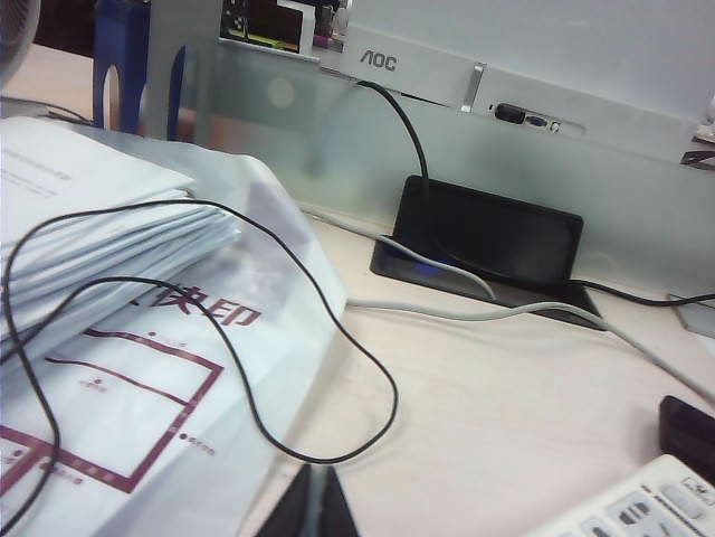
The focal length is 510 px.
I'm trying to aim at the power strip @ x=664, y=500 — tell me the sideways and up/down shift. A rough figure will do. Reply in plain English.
Move 0.18m to the right and 0.18m down.

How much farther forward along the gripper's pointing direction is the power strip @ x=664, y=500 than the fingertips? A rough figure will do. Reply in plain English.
Roughly 0.13m ahead of the tips.

